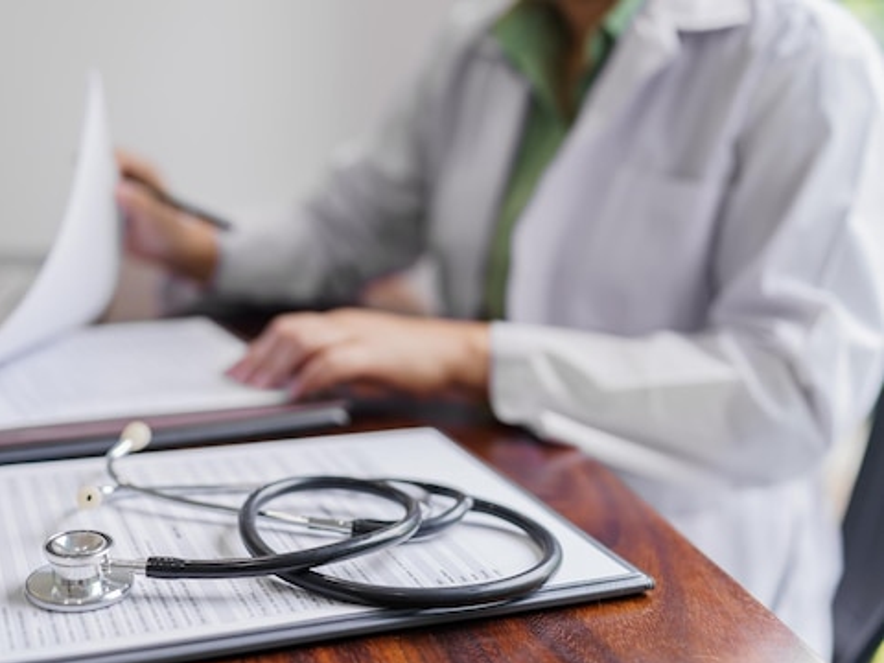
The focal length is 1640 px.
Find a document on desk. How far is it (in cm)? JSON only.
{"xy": [81, 383], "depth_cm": 101.7}
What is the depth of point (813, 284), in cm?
104.1
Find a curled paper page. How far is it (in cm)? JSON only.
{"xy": [28, 323], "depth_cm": 100.9}
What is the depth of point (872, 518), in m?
0.994
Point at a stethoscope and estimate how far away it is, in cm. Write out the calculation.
Position in the image: (420, 518)
Opposite edges: (45, 544), (557, 544)
Size in pixels = 557 - 45 = 512 px
True size ≈ 23.0 cm
Distance from the camera = focal length · true size / size in pixels = 1640 · 23.0 / 512 = 73.7 cm
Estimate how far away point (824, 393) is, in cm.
100.8
